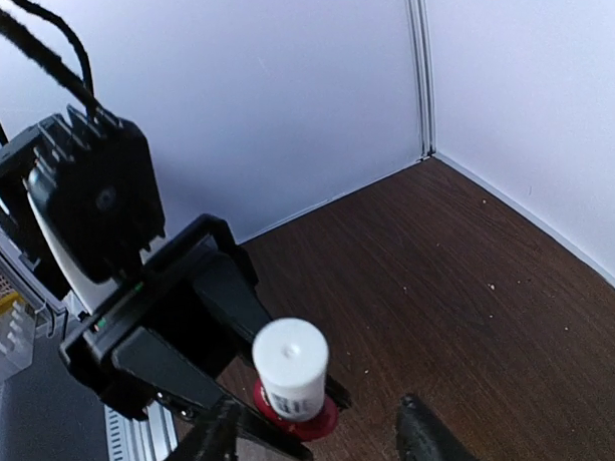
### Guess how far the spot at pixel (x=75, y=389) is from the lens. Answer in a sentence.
The distance between the lens and the spot at pixel (x=75, y=389) is 483 millimeters.

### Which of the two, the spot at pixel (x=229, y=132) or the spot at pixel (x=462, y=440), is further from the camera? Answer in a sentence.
Between the spot at pixel (x=229, y=132) and the spot at pixel (x=462, y=440), the one lying at greater depth is the spot at pixel (x=229, y=132).

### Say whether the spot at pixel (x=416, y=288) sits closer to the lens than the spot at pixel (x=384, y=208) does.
yes

